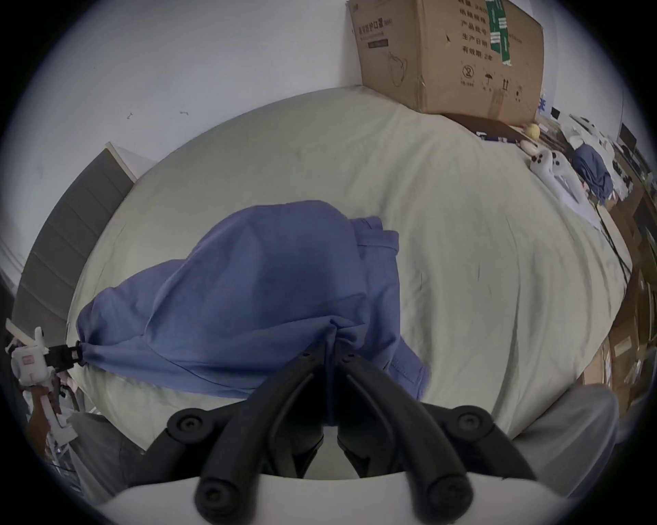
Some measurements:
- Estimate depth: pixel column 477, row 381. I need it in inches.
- About 3.8 inches from the camera.
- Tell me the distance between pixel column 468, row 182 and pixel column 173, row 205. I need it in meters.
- Looks like 0.526 meters.
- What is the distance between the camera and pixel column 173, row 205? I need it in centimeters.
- Pixel column 173, row 205 sits about 31.7 centimeters away.
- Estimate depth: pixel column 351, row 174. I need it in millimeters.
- It's about 238 millimeters away.
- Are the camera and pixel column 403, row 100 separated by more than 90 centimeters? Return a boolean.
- false
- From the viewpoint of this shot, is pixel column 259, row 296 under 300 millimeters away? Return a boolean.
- true
